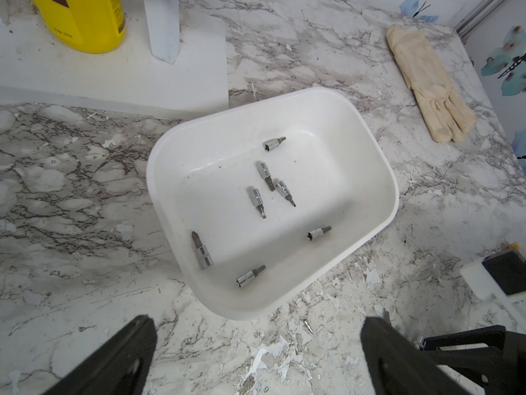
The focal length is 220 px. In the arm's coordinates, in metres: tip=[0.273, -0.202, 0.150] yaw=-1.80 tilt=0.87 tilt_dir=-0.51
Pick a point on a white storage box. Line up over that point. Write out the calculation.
White storage box: at (157, 164)
Going straight down, the gripper lands at: (224, 311)
Offset right in the image ≈ -0.060 m
Offset up in the image ≈ 0.104 m
Image right, in the arm's axes = (cos(yaw), sin(yaw)) = (cos(-1.80), sin(-1.80)) = (-0.227, -0.974)
Image up, in the arm's axes = (-sin(yaw), cos(yaw)) = (0.974, -0.227)
Move = offset right * image right + offset up * image up = -0.060 * (-0.227, -0.974) + 0.104 * (0.974, -0.227) = (0.115, 0.035) m
Target = tip + move = (0.273, -0.202) + (0.115, 0.035) = (0.388, -0.167) m
Length of the move = sqrt(0.115^2 + 0.035^2) = 0.120 m
Lined up to begin with (within 0.02 m)? 0.120 >= 0.02, so no
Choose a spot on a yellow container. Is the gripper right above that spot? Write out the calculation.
Yellow container: at (85, 24)
Going straight down, the gripper lands at: (224, 311)
Offset right in the image ≈ -0.140 m
Offset up in the image ≈ 0.228 m
Image right, in the arm's axes = (cos(yaw), sin(yaw)) = (cos(-1.80), sin(-1.80)) = (-0.227, -0.974)
Image up, in the arm's axes = (-sin(yaw), cos(yaw)) = (0.974, -0.227)
Move = offset right * image right + offset up * image up = -0.140 * (-0.227, -0.974) + 0.228 * (0.974, -0.227) = (0.254, 0.085) m
Target = tip + move = (0.273, -0.202) + (0.254, 0.085) = (0.527, -0.117) m
Length of the move = sqrt(0.254^2 + 0.085^2) = 0.268 m
Lined up (within 0.02 m)? 0.268 >= 0.02, so no
